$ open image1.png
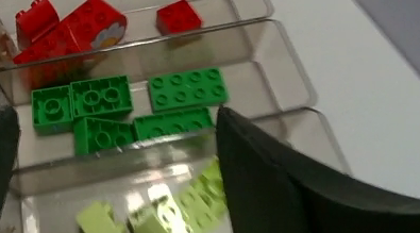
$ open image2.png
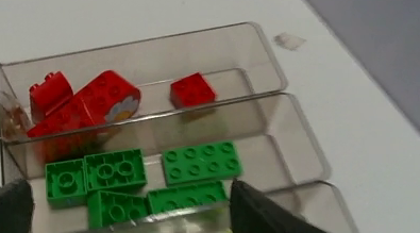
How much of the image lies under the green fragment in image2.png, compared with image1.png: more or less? less
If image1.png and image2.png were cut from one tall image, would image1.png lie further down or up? down
